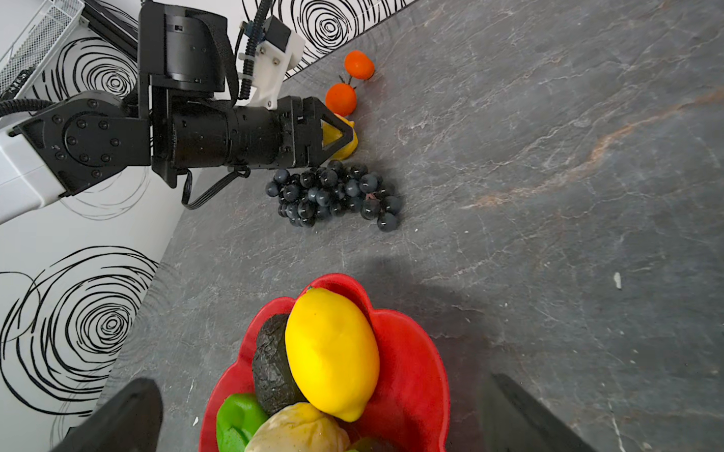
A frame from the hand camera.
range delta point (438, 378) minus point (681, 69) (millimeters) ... -37
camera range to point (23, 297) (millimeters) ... 580
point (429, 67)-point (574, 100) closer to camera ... point (574, 100)
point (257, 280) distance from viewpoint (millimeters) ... 452
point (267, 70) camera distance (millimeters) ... 330
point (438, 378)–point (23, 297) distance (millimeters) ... 780
